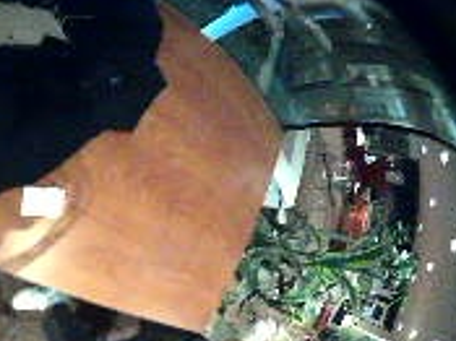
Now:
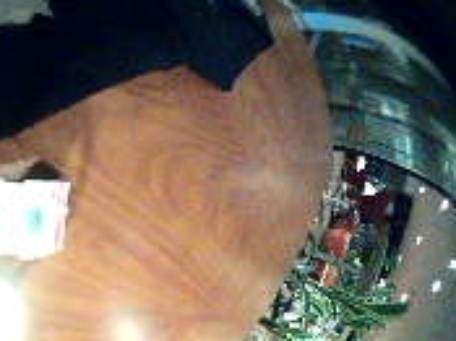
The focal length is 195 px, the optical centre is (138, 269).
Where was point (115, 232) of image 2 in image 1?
[80, 206]
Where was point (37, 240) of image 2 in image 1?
[48, 210]
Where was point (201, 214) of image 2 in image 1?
[127, 193]
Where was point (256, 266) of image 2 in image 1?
[195, 226]
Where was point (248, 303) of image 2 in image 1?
[203, 257]
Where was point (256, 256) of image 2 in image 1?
[191, 218]
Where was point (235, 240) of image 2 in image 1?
[161, 207]
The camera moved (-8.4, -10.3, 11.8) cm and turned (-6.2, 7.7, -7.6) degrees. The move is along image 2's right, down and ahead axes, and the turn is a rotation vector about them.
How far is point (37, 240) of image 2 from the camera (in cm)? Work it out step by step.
Same point in image 1: (48, 210)
Lens distortion: too large to triangulate
Depth by eye ~ 8.8 cm
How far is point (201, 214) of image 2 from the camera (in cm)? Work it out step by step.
Same point in image 1: (127, 193)
Lens distortion: small
Without the rotation = (127, 193) rotated by (6.2, -7.7, 7.6) degrees = (112, 164)
Shift in x = 112 - 201 = -89 px
Pixels from centre = 112 - 138 = -26 px
Depth = (focal length * move right - pixels from centre * move ahead) / shift = (195 * (-8.4) - (-26) * 11.8) / (-89) = (-1638 - (-306.8)) / (-89) = -1331.2 / (-89) = 15.0 cm
